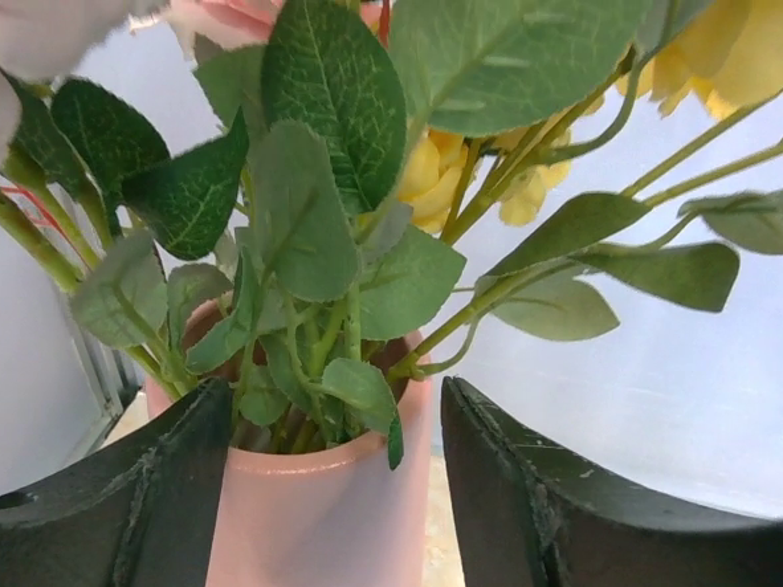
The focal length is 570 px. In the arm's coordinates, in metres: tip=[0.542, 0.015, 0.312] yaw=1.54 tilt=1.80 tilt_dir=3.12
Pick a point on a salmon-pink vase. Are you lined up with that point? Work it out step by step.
Salmon-pink vase: pixel (318, 549)
Spot straight below the gripper: (334, 392)
Offset right in the image ≈ -0.003 m
Offset up in the image ≈ -0.018 m
Image right, in the arm's axes = (cos(yaw), sin(yaw)) = (cos(1.54), sin(1.54)) = (0.031, 1.000)
Image up, in the arm's axes = (-sin(yaw), cos(yaw)) = (-1.000, 0.031)
Move = offset right * image right + offset up * image up = -0.003 * (0.031, 1.000) + (-0.018) * (-1.000, 0.031) = (0.018, -0.004) m
New position = tip + move = (0.542, 0.015) + (0.018, -0.004) = (0.560, 0.011) m
Distance to move = sqrt(0.018^2 + (-0.004)^2) = 0.018 m
Lined up (within 0.02 m)? 0.018 < 0.02, so yes
